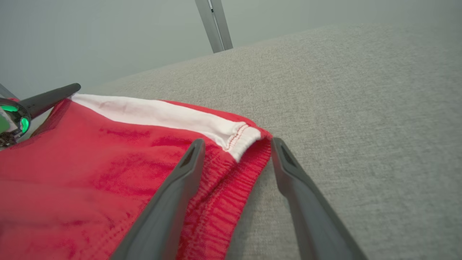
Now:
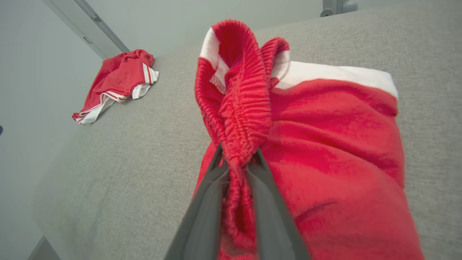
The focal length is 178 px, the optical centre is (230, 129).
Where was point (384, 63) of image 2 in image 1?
[206, 88]
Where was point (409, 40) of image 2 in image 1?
[230, 69]
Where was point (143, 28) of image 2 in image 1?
[34, 77]
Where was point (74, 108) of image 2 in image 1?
out of view
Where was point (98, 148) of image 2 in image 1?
out of view
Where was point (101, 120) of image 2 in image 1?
out of view
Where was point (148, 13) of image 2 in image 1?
[38, 62]
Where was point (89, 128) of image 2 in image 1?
out of view
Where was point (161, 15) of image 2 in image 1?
[54, 63]
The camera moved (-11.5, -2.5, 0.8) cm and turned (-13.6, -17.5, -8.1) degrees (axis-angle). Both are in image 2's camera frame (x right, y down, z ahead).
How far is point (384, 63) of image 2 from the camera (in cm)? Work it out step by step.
Same point in image 1: (206, 88)
Lens distortion: too large to triangulate
Depth by eye ≈ 17.7 cm
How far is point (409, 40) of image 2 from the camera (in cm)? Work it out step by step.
Same point in image 1: (230, 69)
Lens distortion: too large to triangulate
Depth by eye ≈ 18.1 cm
